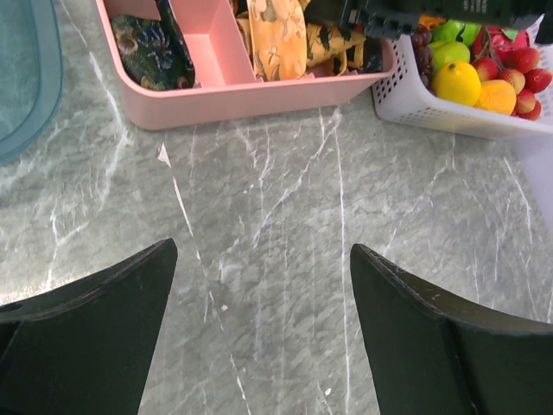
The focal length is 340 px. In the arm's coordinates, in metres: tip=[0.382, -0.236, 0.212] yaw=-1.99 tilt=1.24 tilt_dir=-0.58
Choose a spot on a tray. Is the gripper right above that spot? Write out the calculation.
Tray: pixel (241, 95)
Spot straight below the gripper: (182, 287)
Offset right in the image ≈ 0.022 m
Offset up in the image ≈ 0.169 m
Image right, in the arm's axes = (cos(yaw), sin(yaw)) = (cos(-1.99), sin(-1.99)) = (-0.407, -0.913)
Image up, in the arm's axes = (-sin(yaw), cos(yaw)) = (0.913, -0.407)
Move = offset right * image right + offset up * image up = 0.022 * (-0.407, -0.913) + 0.169 * (0.913, -0.407) = (0.145, -0.089) m
New position = tip + move = (0.382, -0.236) + (0.145, -0.089) = (0.527, -0.325) m
Distance to move = sqrt(0.145^2 + (-0.089)^2) = 0.170 m
Lined up (within 0.02 m)? 0.170 >= 0.02, so no
